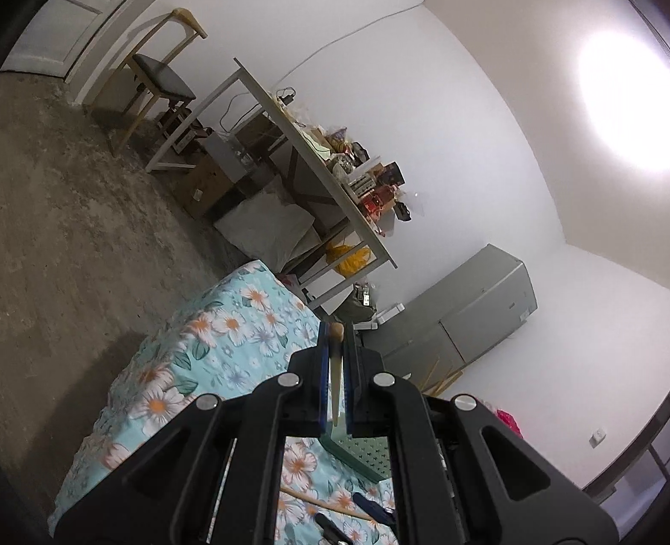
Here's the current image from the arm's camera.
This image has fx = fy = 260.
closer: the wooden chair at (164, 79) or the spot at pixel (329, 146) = the wooden chair at (164, 79)
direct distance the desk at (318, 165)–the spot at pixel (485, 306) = 1.74 m
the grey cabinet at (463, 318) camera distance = 1.94 m
